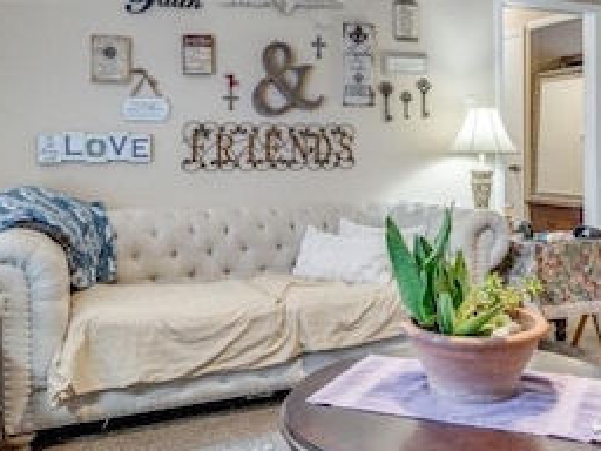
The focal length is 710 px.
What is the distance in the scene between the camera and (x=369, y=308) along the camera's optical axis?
10.8ft

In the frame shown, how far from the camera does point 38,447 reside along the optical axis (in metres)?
3.10

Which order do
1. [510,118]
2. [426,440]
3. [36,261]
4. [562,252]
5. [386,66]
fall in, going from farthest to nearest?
1. [510,118]
2. [386,66]
3. [562,252]
4. [36,261]
5. [426,440]

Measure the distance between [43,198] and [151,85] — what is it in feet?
2.87

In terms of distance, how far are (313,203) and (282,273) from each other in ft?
1.66

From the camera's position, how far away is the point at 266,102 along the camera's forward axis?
4122 millimetres

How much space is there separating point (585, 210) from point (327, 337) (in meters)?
2.80

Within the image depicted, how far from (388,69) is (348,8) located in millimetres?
447

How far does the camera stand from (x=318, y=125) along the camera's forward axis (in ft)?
13.9

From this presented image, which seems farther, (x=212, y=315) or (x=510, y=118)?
(x=510, y=118)

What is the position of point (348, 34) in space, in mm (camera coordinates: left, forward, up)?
(-296, 4217, 1160)

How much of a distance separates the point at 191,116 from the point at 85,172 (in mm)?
604

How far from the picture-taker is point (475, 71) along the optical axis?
4.57 m

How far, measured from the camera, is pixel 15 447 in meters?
3.01

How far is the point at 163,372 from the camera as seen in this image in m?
3.04

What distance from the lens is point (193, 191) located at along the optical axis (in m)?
4.07

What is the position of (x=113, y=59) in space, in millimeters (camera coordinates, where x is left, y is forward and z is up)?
(949, 3852, 878)

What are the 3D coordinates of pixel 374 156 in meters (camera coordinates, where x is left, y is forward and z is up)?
(-0.47, 4.39, 0.44)

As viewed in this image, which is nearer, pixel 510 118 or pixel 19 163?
pixel 19 163

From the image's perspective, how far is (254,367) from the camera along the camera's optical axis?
10.4ft

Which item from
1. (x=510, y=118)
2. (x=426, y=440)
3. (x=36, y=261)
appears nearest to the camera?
(x=426, y=440)

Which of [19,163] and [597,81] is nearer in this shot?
[19,163]

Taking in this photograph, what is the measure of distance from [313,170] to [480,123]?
41.6 inches
